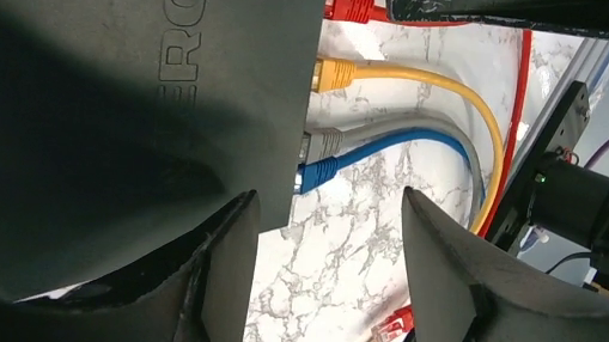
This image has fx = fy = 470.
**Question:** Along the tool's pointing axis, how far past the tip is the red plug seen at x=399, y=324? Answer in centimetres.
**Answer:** about 2.1cm

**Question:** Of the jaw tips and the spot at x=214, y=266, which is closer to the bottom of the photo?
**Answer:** the spot at x=214, y=266

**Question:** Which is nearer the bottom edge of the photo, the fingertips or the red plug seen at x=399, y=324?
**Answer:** the red plug seen at x=399, y=324

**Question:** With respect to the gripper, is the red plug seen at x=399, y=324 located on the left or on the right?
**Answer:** right

